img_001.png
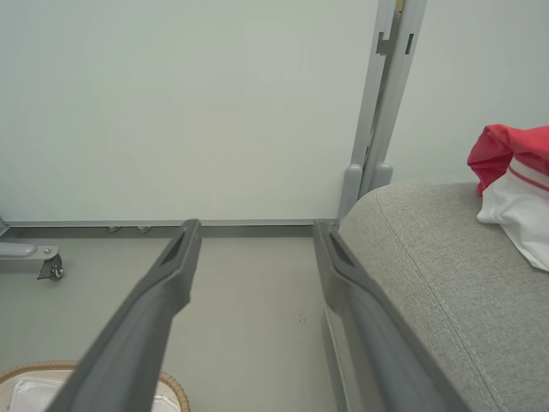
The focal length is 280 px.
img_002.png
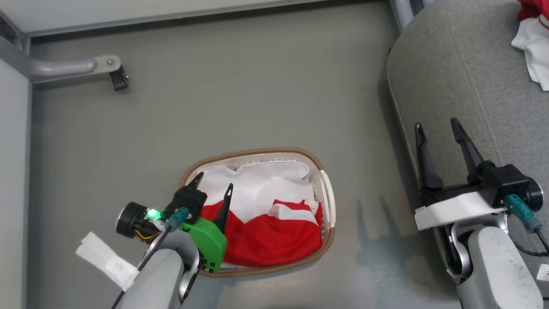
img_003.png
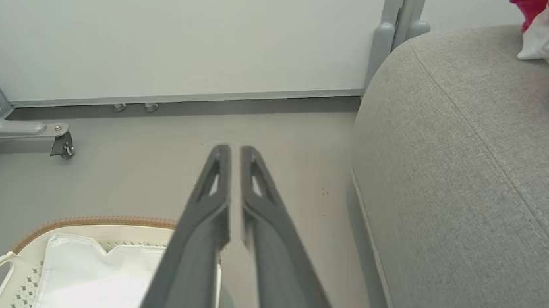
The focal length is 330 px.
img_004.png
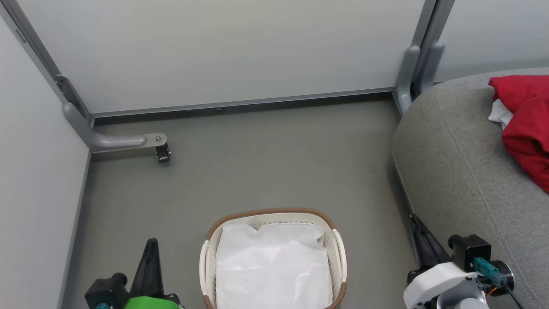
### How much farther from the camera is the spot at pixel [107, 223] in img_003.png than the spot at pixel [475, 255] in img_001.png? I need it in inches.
6.6

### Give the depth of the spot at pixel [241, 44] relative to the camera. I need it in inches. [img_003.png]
27.8

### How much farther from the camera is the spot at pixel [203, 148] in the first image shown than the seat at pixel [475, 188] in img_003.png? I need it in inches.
14.3

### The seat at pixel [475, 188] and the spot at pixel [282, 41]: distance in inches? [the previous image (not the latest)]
20.9

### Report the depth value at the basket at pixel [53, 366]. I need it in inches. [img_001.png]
13.2

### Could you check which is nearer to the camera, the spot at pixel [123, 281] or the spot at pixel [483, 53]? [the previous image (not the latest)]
spot at pixel [483, 53]

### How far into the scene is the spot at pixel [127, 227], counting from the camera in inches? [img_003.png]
17.1

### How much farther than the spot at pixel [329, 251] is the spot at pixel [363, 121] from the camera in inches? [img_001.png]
20.8

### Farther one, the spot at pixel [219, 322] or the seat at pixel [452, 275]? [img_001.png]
spot at pixel [219, 322]

